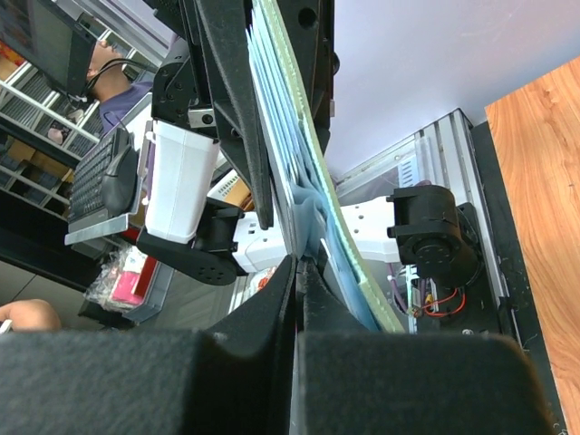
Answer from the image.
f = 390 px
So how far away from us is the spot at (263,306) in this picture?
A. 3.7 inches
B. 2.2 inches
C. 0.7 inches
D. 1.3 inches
A
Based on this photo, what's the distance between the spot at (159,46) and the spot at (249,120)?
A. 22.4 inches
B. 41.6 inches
A
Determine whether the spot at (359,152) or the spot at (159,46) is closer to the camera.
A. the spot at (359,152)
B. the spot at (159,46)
B
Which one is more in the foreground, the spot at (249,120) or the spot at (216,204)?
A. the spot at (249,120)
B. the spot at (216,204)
A
